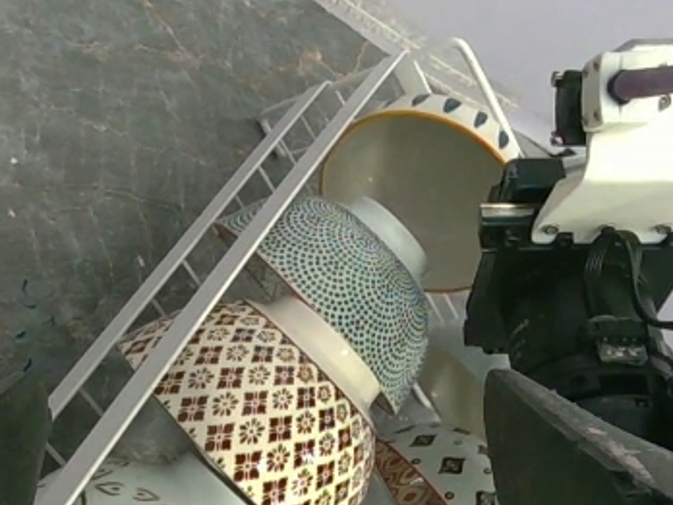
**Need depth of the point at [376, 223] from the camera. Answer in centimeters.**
31.8 cm.

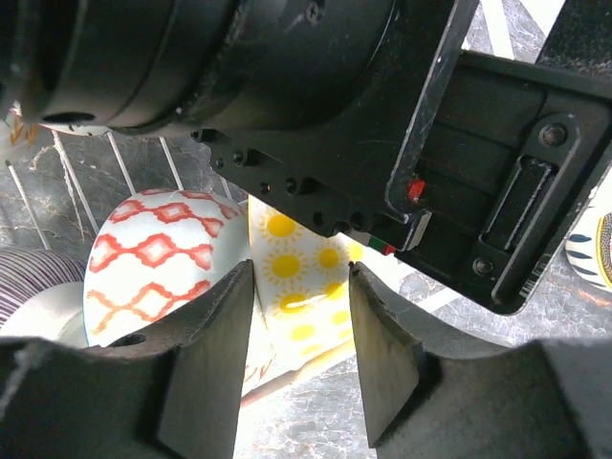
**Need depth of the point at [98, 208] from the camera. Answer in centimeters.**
24.9 cm.

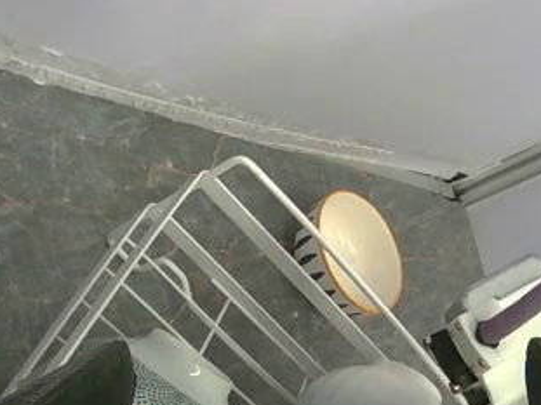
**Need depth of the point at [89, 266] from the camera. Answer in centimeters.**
45.5 cm.

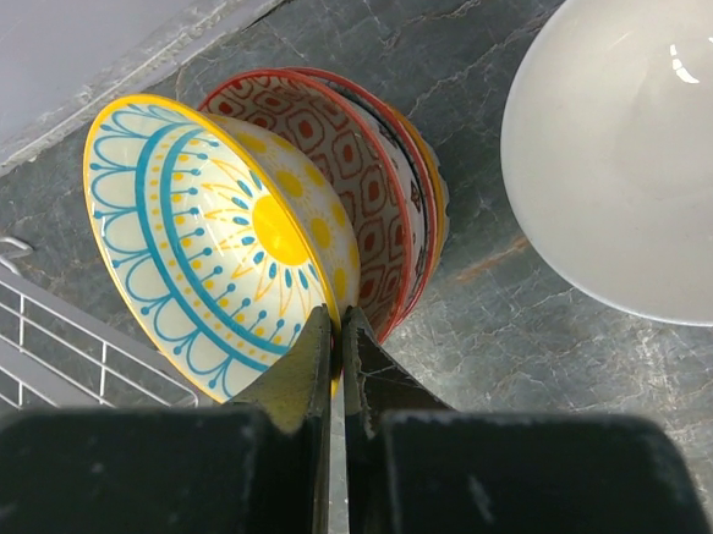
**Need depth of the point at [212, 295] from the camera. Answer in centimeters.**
21.0 cm.

